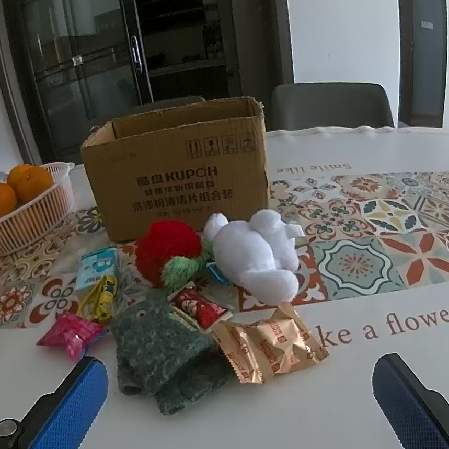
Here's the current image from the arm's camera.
Which of the white plush toy or the gold wrapper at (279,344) leaves more empty space between itself and the top of the image?
the gold wrapper
If fog creeps into the image from the top edge, which of the gold wrapper or the white plush toy is swallowed first?
the white plush toy
